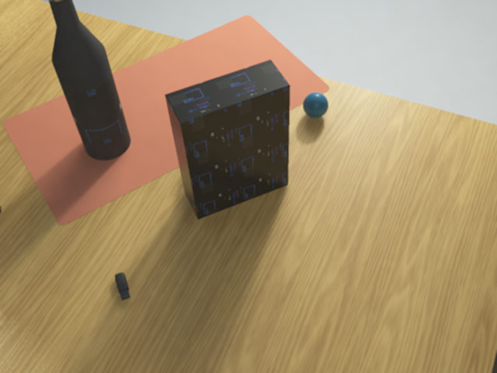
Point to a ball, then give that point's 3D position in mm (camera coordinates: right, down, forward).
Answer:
(315,105), at (109, -132, 982)

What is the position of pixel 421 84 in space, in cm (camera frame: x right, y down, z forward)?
(67.4, -39.9, 235.2)

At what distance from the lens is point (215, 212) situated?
900 mm

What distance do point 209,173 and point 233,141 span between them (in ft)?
0.201

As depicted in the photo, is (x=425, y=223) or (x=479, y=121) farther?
(x=479, y=121)

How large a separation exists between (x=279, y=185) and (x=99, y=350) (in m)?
0.351

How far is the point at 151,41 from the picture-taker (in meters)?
1.157

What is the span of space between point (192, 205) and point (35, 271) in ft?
0.789

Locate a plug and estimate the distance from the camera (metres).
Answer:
(122, 285), 0.821 metres

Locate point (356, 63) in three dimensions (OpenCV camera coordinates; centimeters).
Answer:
(43.6, -49.9, 244.2)

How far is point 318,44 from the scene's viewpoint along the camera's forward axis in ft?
8.278

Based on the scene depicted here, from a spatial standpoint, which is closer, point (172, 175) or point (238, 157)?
point (238, 157)

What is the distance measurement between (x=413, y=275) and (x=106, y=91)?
0.507 meters

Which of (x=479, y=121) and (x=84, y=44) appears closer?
(x=84, y=44)

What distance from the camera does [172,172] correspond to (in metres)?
0.954

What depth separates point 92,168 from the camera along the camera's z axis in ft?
3.167

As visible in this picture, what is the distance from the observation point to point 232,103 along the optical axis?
0.750m

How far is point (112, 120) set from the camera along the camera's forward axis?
36.15 inches

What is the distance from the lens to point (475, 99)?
2.291 meters
